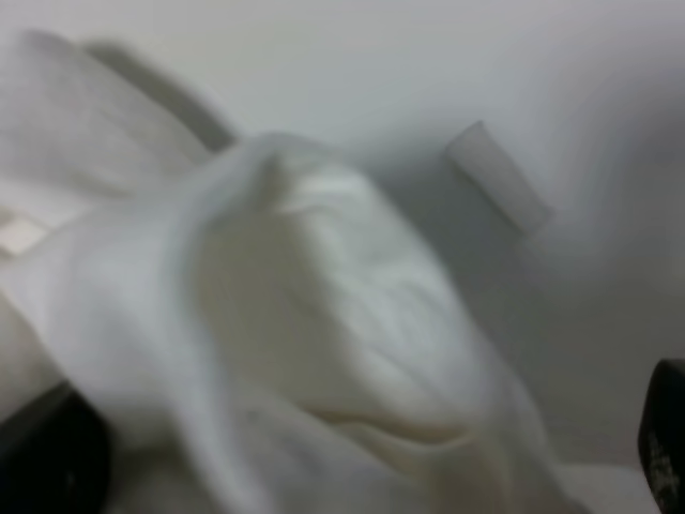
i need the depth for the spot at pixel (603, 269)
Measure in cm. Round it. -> 16 centimetres
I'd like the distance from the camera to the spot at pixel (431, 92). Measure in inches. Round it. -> 6 inches
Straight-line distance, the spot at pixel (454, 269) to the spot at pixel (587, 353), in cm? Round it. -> 4 centimetres
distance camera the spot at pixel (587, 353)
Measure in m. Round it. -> 0.16 metres
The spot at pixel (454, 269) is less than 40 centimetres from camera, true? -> yes
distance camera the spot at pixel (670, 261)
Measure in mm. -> 156 millimetres
